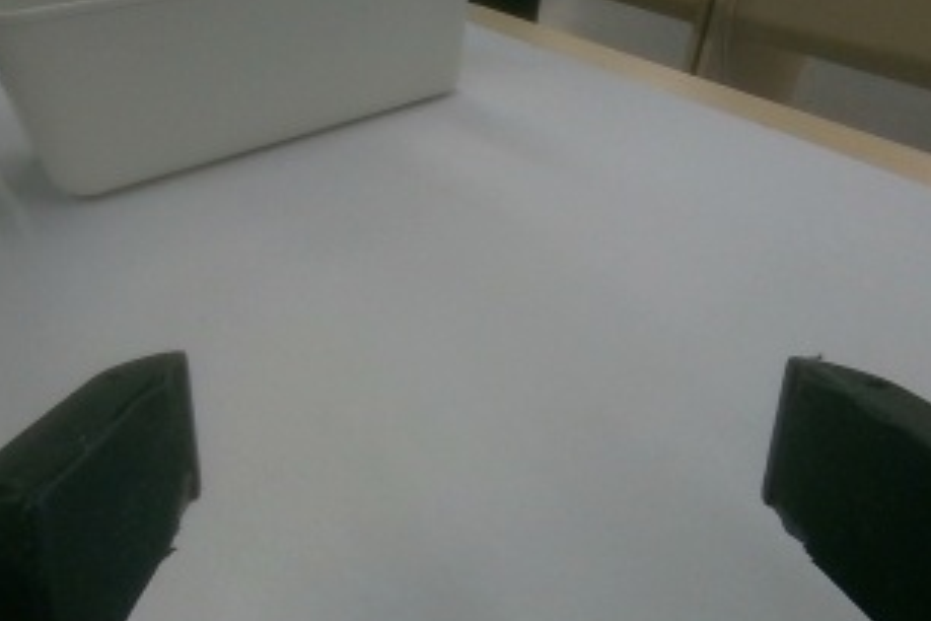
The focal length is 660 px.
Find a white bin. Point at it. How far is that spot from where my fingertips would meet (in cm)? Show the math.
Where the fingertips would meet: pixel (471, 376), depth ≈ 11.2 cm
White bin: pixel (165, 71), depth ≈ 32.5 cm
Ahead = object depth - fingertip depth = 32.5 - 11.2 = 21.3 cm
Right of the fingertips ≈ -13.3 cm
Down from the fingertips ≈ -13.8 cm
Distance = √(ahead² + right² + down²) = √(21.3² + (-13.3)² + (-13.8)²) = 28.7 cm
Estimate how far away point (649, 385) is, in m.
0.248
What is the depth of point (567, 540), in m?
0.200
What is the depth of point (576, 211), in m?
0.338
